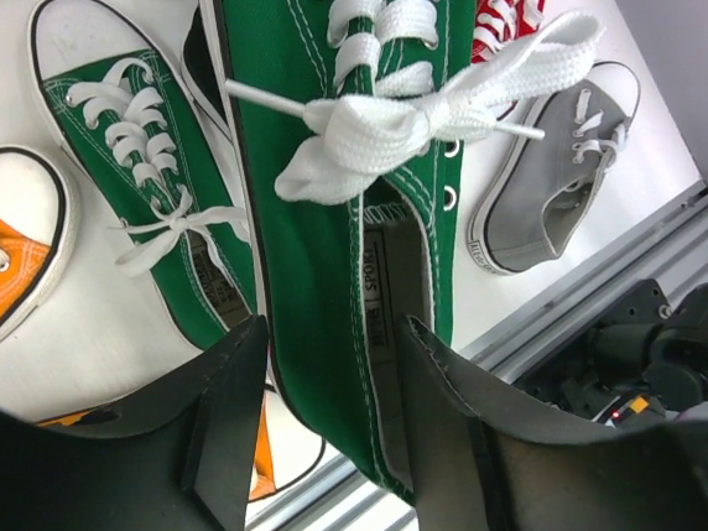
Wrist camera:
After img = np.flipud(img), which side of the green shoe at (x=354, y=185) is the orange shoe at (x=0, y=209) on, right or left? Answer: left
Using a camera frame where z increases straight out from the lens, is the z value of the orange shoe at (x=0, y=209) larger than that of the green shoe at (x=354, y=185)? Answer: yes
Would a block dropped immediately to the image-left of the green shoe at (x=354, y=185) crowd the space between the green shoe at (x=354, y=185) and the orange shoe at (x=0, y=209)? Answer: yes
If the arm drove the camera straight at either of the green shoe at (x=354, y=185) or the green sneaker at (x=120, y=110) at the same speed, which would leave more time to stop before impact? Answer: the green sneaker
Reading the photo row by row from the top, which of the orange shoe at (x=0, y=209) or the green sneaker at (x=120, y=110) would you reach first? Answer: the green sneaker
